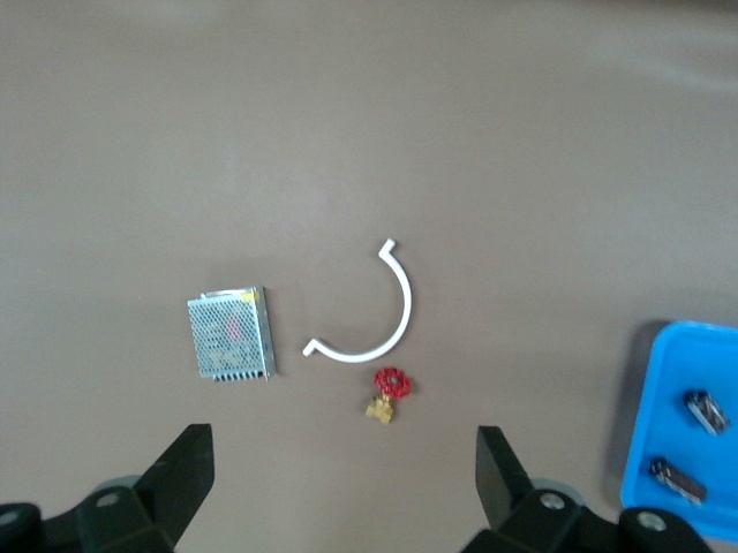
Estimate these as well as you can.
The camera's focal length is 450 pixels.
**need width of the perforated metal box**
0.107 metres

**What is the true 3D distance from the perforated metal box seen at <228, 319> to the white curved strip seen at <385, 254>?**
0.235 metres

